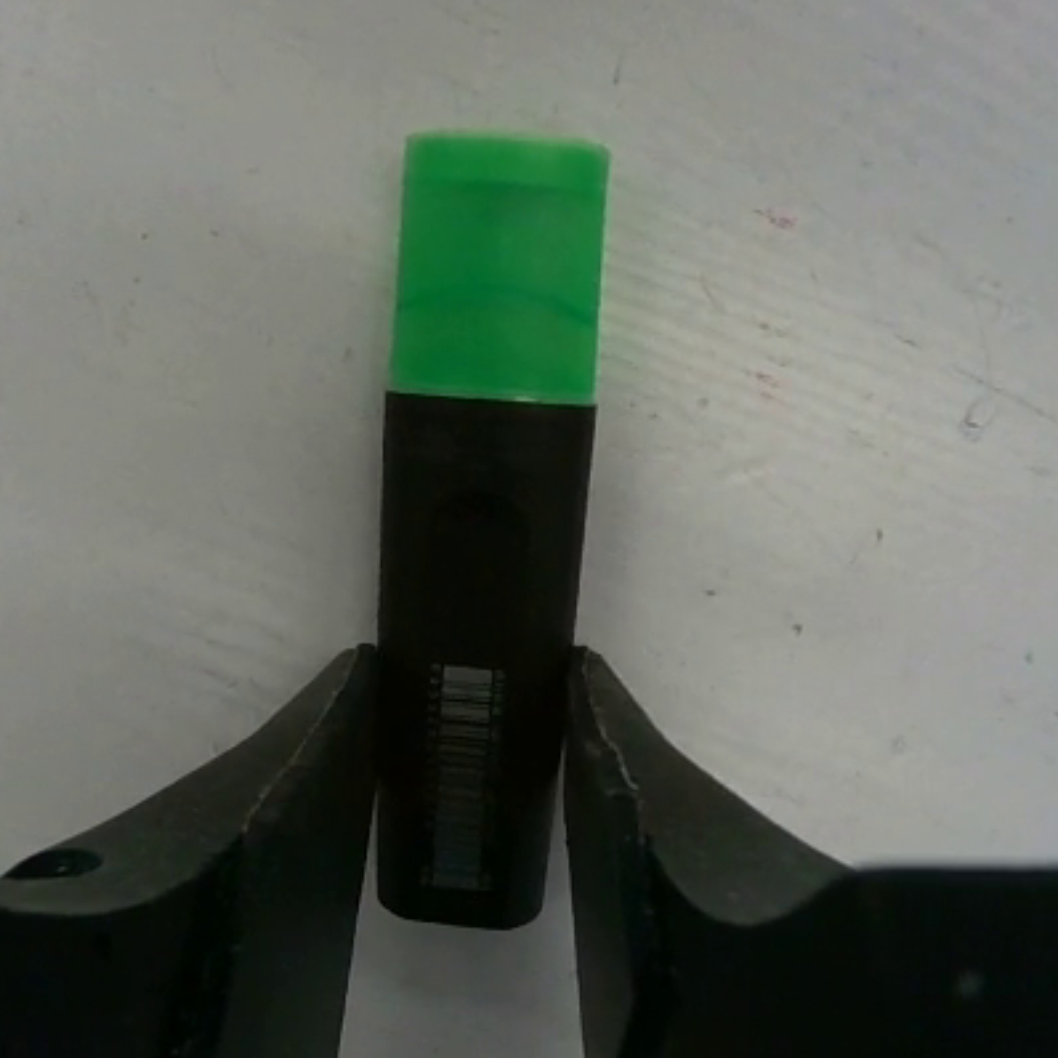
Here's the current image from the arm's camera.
How wide is the small green marker @ (x=501, y=248), for grasping purposes?

about 26mm

Please estimate the real-world length of the small green marker @ (x=501, y=248), taking its longest visible dimension.

about 103mm

Distance of the small green marker @ (x=501, y=248) from the lens?

about 127mm

